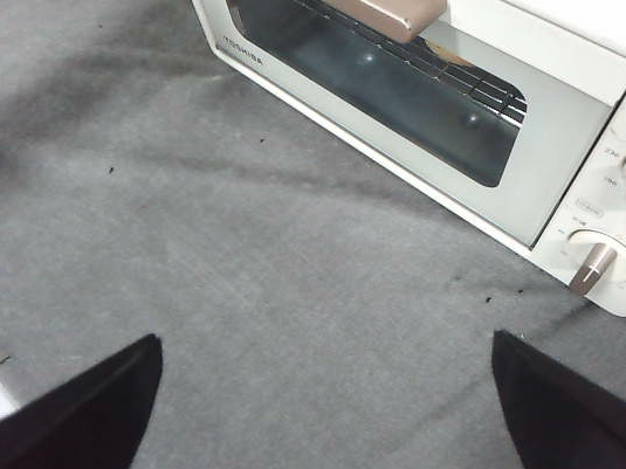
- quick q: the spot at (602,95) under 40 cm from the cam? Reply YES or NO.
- YES.
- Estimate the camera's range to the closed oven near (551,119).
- 23.5 cm.
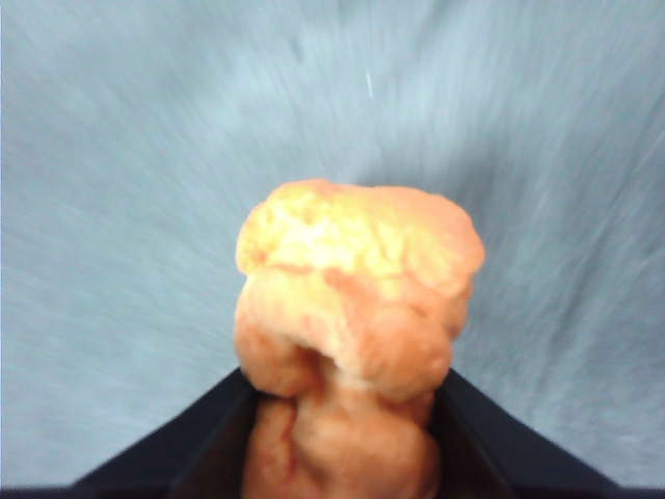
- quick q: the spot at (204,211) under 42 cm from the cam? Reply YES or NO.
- YES.
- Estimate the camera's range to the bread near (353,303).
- 8.2 cm.
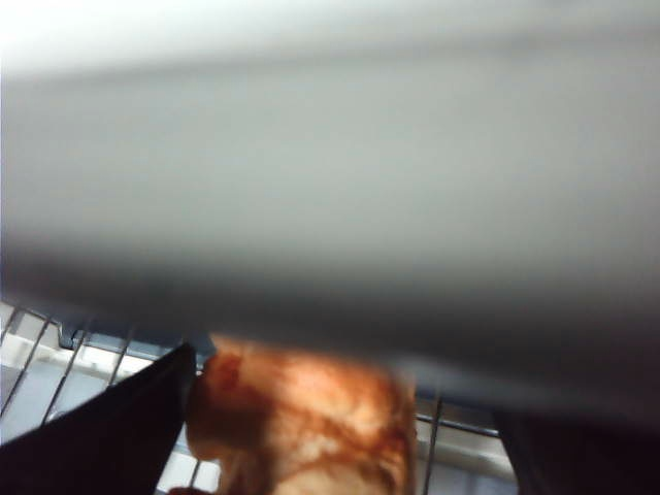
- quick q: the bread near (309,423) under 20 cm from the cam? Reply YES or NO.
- YES.
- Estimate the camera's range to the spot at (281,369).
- 9.9 cm.
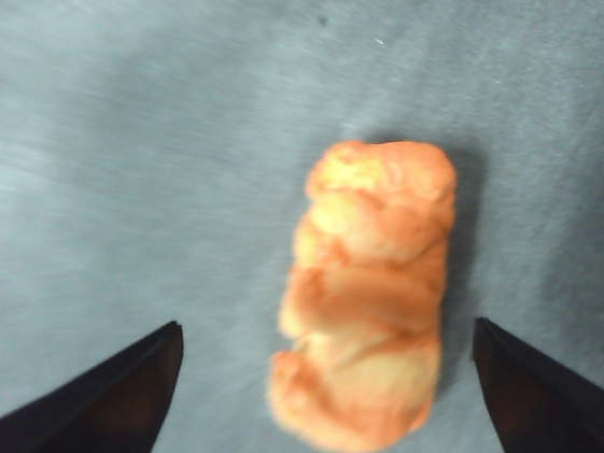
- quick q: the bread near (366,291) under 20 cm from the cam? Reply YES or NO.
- YES.
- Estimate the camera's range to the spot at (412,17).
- 21.7 cm.
